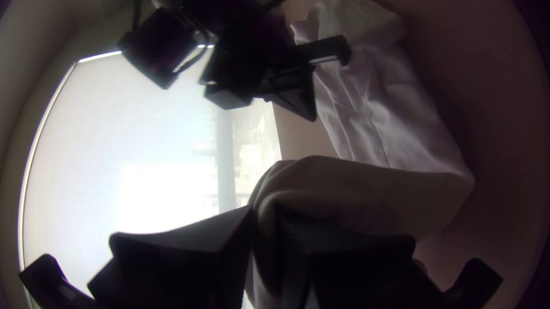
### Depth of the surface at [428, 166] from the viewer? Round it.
14 centimeters

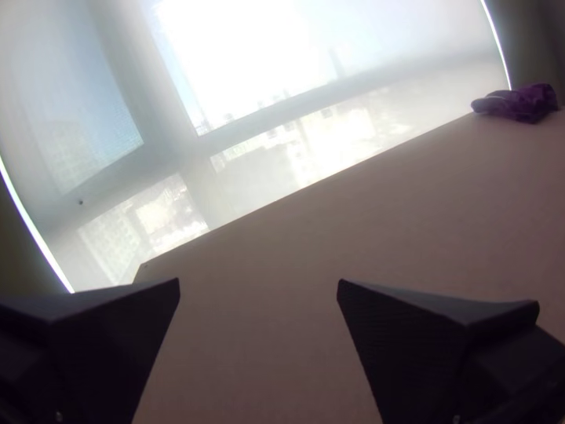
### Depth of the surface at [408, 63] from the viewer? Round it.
70 centimeters

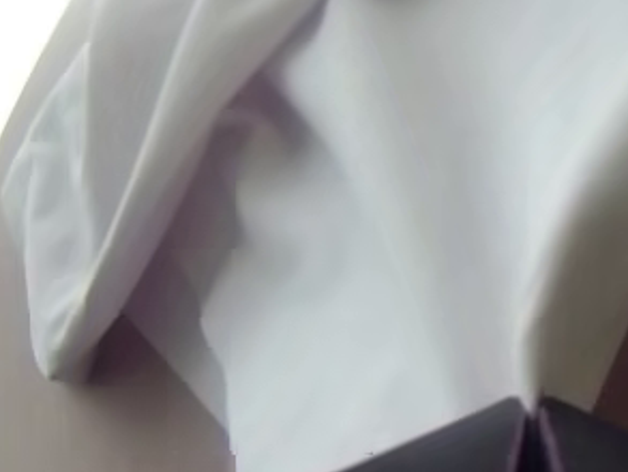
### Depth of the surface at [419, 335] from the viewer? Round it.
20 centimeters

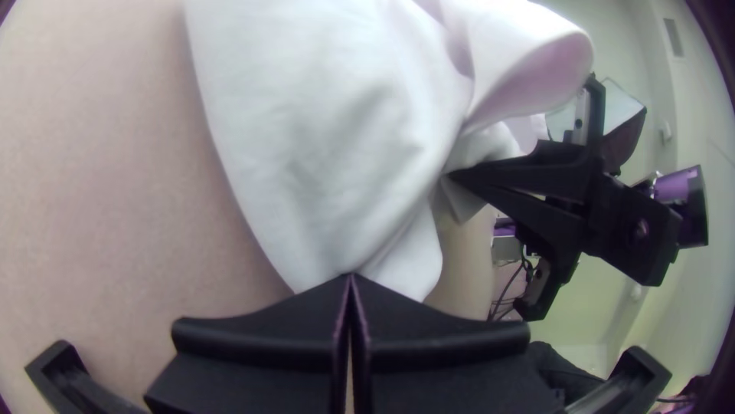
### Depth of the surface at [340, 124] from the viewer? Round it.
9 centimeters

